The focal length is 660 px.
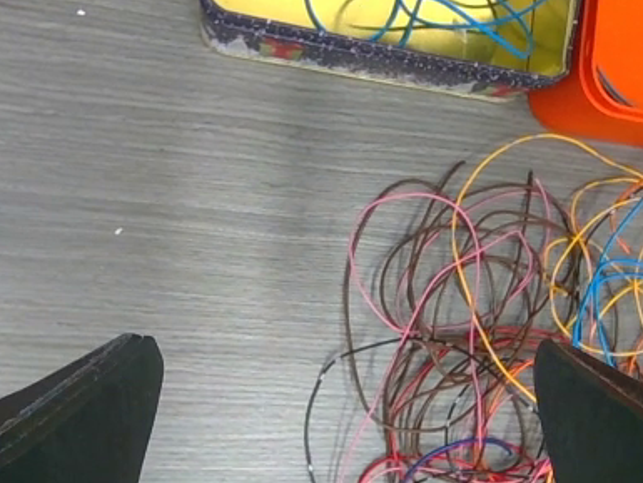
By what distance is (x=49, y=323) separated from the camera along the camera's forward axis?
31.0 cm

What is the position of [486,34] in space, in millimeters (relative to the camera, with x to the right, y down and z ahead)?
(86, -107, 342)

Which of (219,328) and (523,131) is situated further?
(523,131)

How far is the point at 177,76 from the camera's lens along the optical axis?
12.62 inches

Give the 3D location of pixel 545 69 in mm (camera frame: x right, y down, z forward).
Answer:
(108, -83, 314)

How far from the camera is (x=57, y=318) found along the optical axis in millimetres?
311

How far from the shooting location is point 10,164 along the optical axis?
1.010ft

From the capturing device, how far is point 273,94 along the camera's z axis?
328mm

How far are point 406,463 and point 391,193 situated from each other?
142 millimetres

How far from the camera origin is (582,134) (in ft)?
1.137

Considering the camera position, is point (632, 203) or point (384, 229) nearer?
point (384, 229)

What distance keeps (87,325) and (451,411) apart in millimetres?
189

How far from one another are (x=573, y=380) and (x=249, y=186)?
0.228 meters

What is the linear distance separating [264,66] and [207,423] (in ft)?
0.582

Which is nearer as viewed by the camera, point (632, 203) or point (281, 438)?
point (281, 438)

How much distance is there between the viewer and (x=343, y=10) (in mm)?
331

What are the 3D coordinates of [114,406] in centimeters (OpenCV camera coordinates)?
(-3.9, 3.1, 12.3)

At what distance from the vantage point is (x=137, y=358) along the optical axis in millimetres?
137

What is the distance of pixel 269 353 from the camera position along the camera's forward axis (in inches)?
12.90

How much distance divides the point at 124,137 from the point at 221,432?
0.149m

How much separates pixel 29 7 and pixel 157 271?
0.434 feet
